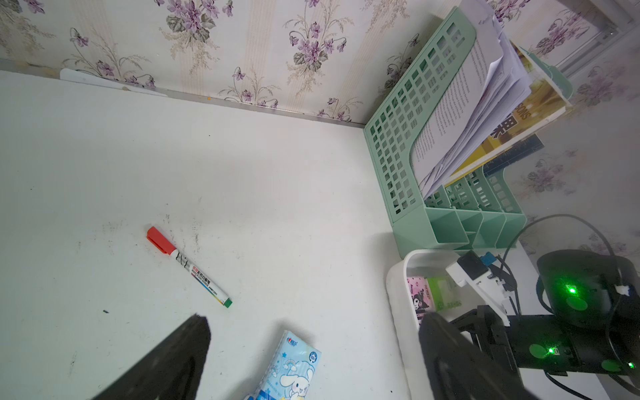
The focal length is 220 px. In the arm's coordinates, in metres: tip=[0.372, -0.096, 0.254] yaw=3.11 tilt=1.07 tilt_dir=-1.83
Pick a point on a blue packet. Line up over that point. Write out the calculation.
Blue packet: pixel (290, 374)
Going straight down, the gripper lands at: (243, 339)
Gap right in the image ≈ 0.056 m
Gap up in the image ≈ -0.034 m
Image right, in the arm's axes = (cos(yaw), sin(yaw)) = (cos(3.11), sin(3.11)) = (-1.000, 0.032)
Image up, in the arm's axes = (-sin(yaw), cos(yaw)) = (-0.032, -1.000)
Move = gap right × image right + gap up × image up = 0.056 × (-1.000, 0.032) + (-0.034) × (-0.032, -1.000) = (-0.055, 0.036) m
Goal = tip + move = (0.372, -0.096) + (-0.055, 0.036) = (0.317, -0.060) m
Length of the move = √((-0.055)² + 0.036²) = 0.066 m
Lined up before moving (within 0.02 m)? 0.066 ≥ 0.02, so no
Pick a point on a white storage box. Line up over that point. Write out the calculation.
White storage box: pixel (421, 261)
Going straight down, the gripper lands at: (243, 339)
Gap right in the image ≈ 0.287 m
Gap up in the image ≈ 0.113 m
Image right, in the arm's axes = (cos(yaw), sin(yaw)) = (cos(3.11), sin(3.11)) = (-1.000, 0.032)
Image up, in the arm's axes = (-sin(yaw), cos(yaw)) = (-0.032, -1.000)
Move = gap right × image right + gap up × image up = 0.287 × (-1.000, 0.032) + 0.113 × (-0.032, -1.000) = (-0.291, -0.104) m
Goal = tip + move = (0.372, -0.096) + (-0.291, -0.104) = (0.081, -0.200) m
Length of the move = √((-0.291)² + (-0.104)²) = 0.309 m
Lined up before moving (within 0.02 m)? 0.309 ≥ 0.02, so no
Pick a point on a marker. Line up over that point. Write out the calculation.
Marker: pixel (154, 236)
Going straight down, the gripper lands at: (243, 339)
Gap right in the image ≈ -0.132 m
Gap up in the image ≈ 0.108 m
Image right, in the arm's axes = (cos(yaw), sin(yaw)) = (cos(3.11), sin(3.11)) = (-1.000, 0.032)
Image up, in the arm's axes = (-sin(yaw), cos(yaw)) = (-0.032, -1.000)
Move = gap right × image right + gap up × image up = -0.132 × (-1.000, 0.032) + 0.108 × (-0.032, -1.000) = (0.129, -0.112) m
Goal = tip + move = (0.372, -0.096) + (0.129, -0.112) = (0.501, -0.208) m
Length of the move = √(0.129² + (-0.112)²) = 0.171 m
Lined up before moving (within 0.02 m)? 0.171 ≥ 0.02, so no
